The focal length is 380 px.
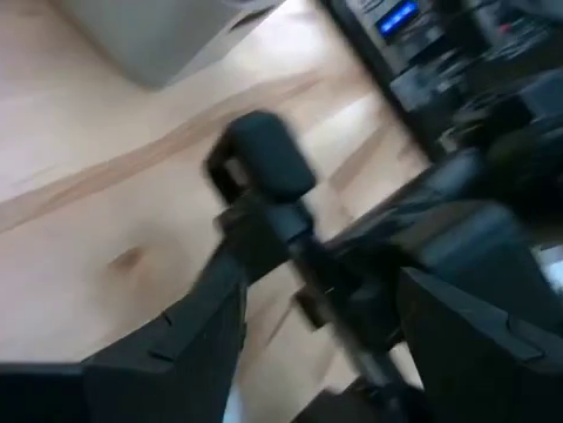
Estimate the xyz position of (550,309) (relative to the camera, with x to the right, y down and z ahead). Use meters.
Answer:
(0.080, 0.029, 0.110)

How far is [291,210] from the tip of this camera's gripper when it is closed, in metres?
0.052

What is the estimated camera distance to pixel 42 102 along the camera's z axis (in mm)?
183

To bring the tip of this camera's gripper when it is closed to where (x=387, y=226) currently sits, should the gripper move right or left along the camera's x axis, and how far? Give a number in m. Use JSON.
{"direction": "right", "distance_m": 0.027}

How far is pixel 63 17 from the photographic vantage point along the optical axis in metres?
0.213

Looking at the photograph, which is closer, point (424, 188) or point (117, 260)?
point (424, 188)

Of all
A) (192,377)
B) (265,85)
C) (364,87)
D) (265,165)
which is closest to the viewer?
(192,377)

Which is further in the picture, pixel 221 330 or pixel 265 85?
pixel 265 85

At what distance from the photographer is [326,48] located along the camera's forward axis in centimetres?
46.9

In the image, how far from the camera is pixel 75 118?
0.627ft

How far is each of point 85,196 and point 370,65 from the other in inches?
18.87

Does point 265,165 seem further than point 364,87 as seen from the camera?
No

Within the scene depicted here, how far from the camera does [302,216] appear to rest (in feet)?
0.520

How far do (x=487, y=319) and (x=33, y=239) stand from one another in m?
0.163

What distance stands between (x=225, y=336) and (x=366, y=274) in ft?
0.251

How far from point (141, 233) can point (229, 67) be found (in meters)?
0.173

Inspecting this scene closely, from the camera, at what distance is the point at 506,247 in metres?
0.109

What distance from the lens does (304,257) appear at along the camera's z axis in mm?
156

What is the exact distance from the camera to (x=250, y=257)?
0.164 metres

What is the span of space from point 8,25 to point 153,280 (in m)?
0.143

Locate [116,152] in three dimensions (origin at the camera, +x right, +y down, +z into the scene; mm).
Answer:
(-85, -31, 199)

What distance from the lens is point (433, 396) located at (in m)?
0.086

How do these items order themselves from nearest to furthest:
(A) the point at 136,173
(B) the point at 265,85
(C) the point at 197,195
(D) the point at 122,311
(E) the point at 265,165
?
1. (E) the point at 265,165
2. (D) the point at 122,311
3. (A) the point at 136,173
4. (C) the point at 197,195
5. (B) the point at 265,85

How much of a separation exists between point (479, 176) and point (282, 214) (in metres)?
0.084

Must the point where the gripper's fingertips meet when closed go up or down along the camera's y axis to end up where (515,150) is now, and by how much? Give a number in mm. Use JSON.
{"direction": "up", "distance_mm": 44}

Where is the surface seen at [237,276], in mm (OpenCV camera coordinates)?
(-11, 17, 98)

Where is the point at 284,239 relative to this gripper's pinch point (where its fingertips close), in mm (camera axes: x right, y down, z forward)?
(-12, -9, 45)
